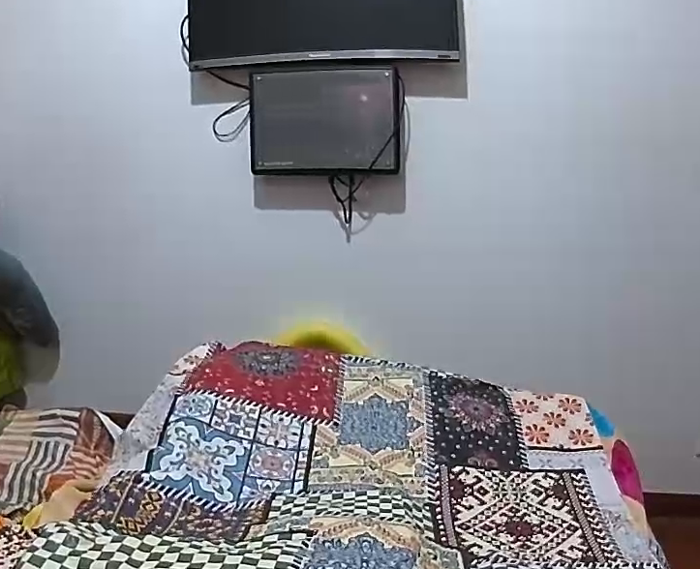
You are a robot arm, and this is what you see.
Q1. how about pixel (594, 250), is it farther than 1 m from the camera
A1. yes

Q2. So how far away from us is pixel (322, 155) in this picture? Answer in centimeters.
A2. 155.4 cm or so.

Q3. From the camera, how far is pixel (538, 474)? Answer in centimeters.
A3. 79.2 cm or so.

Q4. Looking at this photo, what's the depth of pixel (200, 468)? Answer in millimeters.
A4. That's 735 mm.

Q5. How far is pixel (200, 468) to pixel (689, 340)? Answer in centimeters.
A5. 148.3 cm

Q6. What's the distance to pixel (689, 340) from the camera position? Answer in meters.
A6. Maybe 1.580 m.

